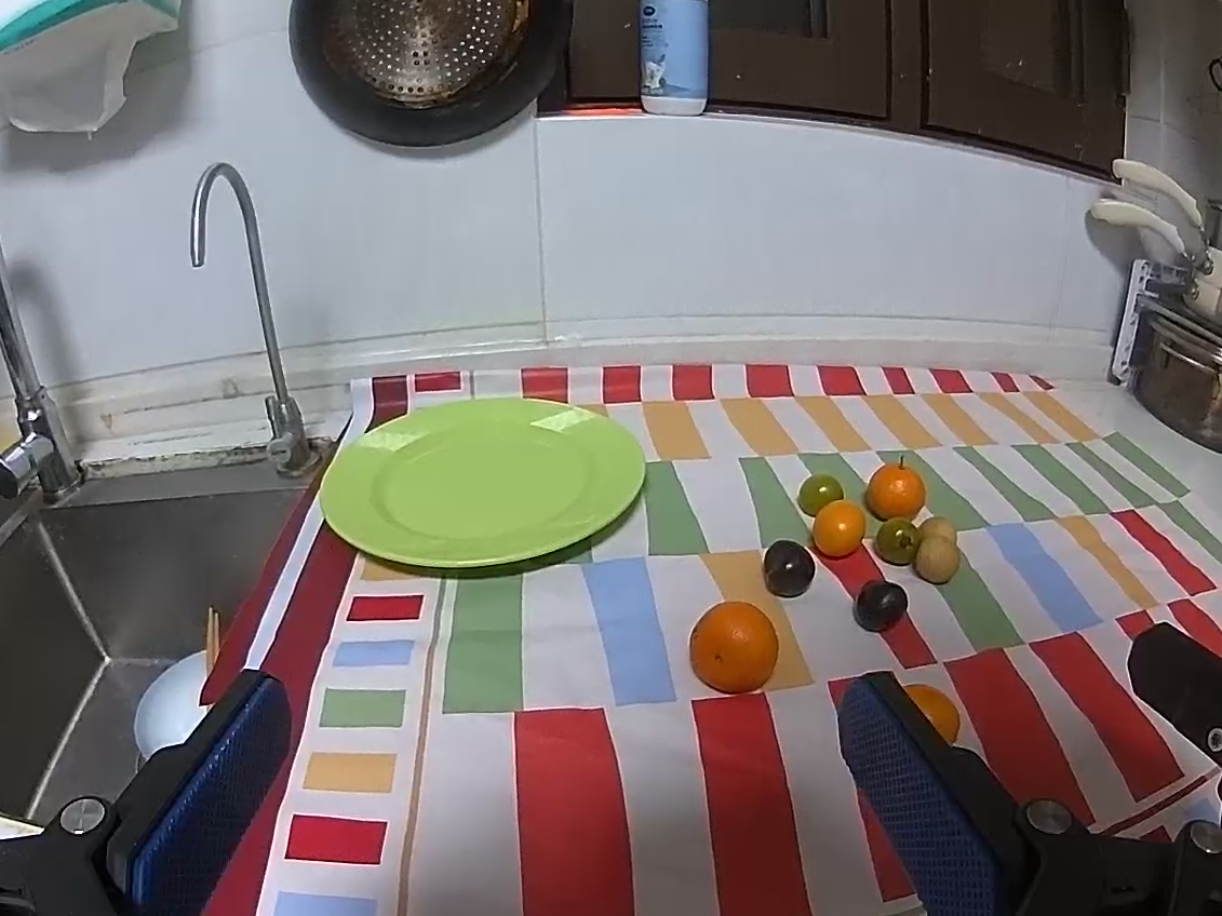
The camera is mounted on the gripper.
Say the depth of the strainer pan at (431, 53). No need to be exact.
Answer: Approximately 425mm.
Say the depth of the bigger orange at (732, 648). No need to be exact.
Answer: Approximately 280mm.
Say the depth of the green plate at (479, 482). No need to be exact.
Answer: Approximately 461mm.
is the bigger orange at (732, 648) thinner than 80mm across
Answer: Yep
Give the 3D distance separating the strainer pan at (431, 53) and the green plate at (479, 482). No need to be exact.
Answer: Looks like 335mm.
